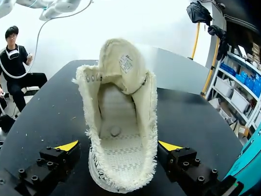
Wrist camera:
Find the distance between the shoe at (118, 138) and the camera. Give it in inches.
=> 5.8
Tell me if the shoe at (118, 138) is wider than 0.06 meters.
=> Yes.
